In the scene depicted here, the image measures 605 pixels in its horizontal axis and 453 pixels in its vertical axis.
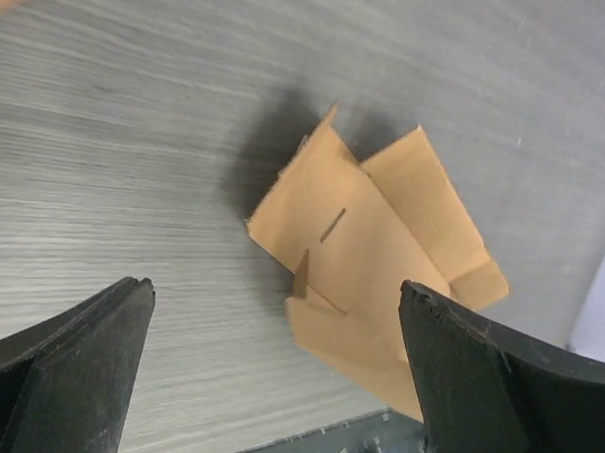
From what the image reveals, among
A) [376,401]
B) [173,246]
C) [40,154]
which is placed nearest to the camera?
[40,154]

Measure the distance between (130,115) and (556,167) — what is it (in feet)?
1.55

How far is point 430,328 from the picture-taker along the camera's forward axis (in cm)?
11.9

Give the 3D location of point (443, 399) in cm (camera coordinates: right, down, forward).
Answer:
(3.5, 4.3, 11.0)

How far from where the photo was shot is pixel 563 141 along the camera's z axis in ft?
1.63

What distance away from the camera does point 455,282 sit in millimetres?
427

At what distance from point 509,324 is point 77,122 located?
0.55 meters

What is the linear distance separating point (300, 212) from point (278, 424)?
0.596ft

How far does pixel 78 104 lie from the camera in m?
0.20

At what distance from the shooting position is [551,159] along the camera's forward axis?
19.46 inches

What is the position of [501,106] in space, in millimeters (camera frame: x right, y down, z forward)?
(177, -107, 403)

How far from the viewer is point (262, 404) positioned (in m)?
0.34

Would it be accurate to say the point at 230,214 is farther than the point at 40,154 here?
Yes

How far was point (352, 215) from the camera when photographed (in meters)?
0.33

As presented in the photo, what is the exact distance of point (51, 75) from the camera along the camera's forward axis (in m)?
0.19

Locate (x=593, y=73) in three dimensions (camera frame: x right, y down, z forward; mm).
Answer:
(311, -163, 486)

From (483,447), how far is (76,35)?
0.21 m

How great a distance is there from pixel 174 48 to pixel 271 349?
21.3 cm

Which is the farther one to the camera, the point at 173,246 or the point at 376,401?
the point at 376,401

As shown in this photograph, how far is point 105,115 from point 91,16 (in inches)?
1.69

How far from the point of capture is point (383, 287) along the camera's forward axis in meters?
0.37

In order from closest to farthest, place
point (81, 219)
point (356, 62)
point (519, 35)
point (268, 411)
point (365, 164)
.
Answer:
point (81, 219), point (356, 62), point (365, 164), point (268, 411), point (519, 35)
